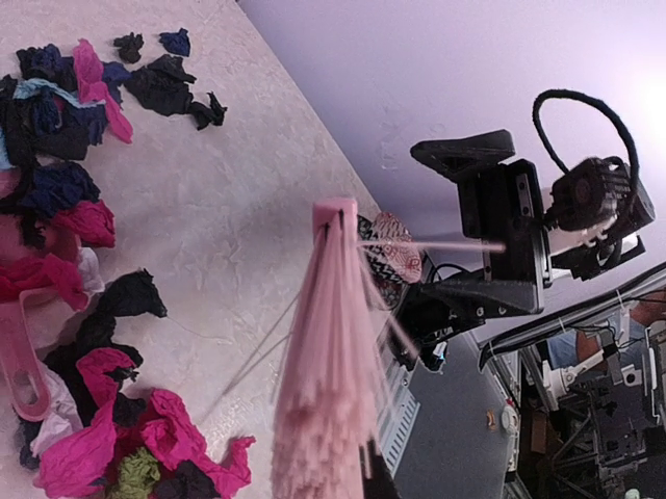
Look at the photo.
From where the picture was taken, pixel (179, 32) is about 0.435 m away.
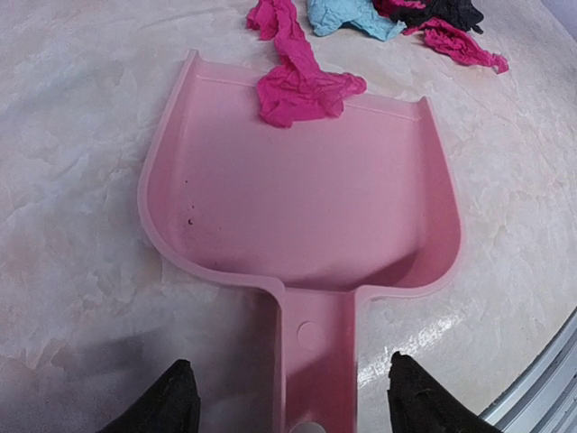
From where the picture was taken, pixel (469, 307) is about 0.146 m away.
